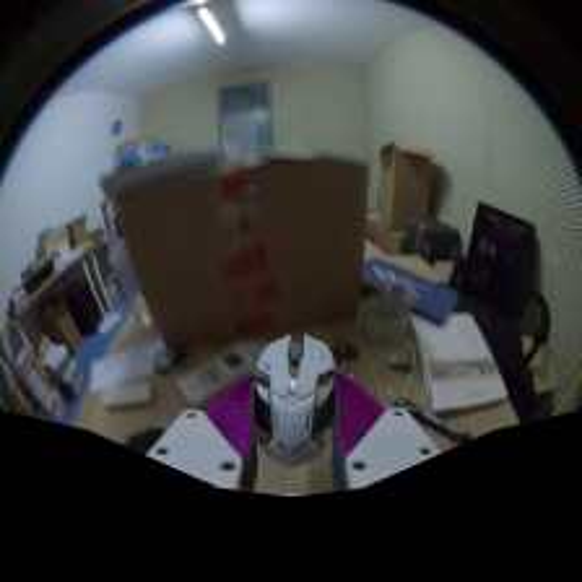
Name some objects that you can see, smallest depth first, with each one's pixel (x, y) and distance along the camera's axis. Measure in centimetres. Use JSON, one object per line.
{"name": "black pen", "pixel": [427, 417], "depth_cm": 23.6}
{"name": "white book", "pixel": [461, 372], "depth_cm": 28.4}
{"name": "white remote control", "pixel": [141, 393], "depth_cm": 29.3}
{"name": "white paper sheet", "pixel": [107, 372], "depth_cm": 33.5}
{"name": "large cardboard box", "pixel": [274, 245], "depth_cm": 35.0}
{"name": "white remote control", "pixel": [237, 362], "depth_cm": 35.8}
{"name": "clear plastic container", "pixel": [385, 318], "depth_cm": 39.2}
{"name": "blue box", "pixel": [435, 302], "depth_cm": 45.6}
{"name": "tall cardboard box", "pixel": [406, 172], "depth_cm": 157.9}
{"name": "blue box", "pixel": [141, 151], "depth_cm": 224.1}

